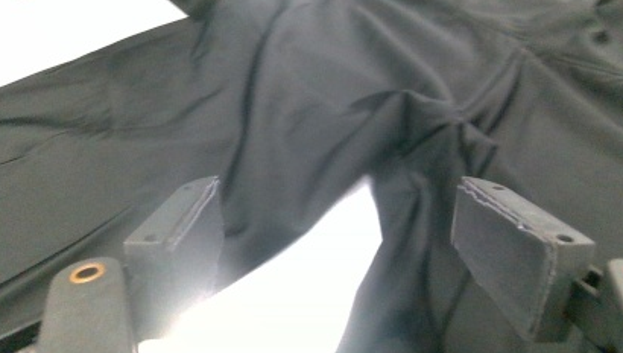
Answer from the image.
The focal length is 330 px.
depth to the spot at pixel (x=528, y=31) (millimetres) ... 238
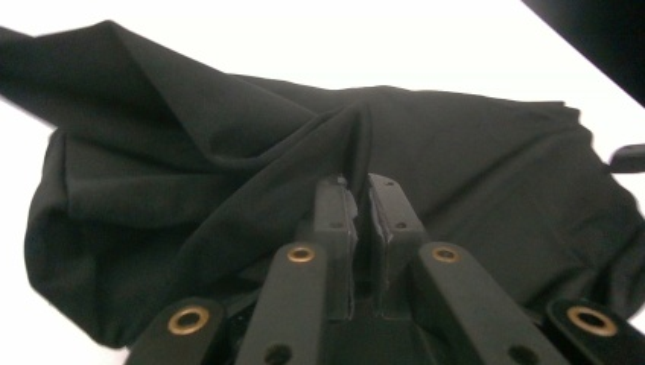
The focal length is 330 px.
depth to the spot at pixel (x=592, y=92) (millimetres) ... 378
